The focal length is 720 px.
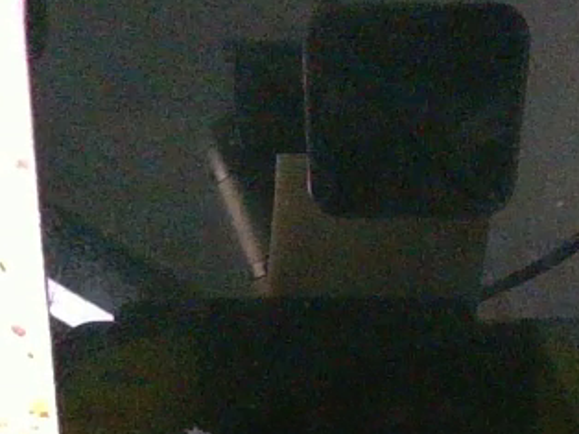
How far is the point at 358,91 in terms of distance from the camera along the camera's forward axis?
7.3 cm

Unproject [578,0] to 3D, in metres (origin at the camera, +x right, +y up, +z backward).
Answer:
(0.030, 0.022, -0.075)

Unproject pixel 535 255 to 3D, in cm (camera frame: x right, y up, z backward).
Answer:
(2.7, -0.4, -7.6)

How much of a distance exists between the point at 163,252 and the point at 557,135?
0.145 ft

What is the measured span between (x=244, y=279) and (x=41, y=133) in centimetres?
2.9

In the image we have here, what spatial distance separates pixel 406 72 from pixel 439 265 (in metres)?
0.020

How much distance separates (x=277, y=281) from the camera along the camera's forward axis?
7.7cm

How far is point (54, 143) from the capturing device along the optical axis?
0.279 ft

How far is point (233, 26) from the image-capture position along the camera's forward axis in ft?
0.247

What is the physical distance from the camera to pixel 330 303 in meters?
0.077

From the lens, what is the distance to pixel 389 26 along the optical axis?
0.072 m

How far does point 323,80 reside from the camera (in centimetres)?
7.3

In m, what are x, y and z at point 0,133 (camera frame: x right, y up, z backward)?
(-0.033, 0.009, -0.087)

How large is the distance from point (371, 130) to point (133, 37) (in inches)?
1.07

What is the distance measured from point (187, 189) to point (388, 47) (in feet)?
0.084

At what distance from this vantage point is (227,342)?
0.259ft

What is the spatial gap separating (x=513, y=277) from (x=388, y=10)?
30 millimetres

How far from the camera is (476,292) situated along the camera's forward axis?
7.6cm
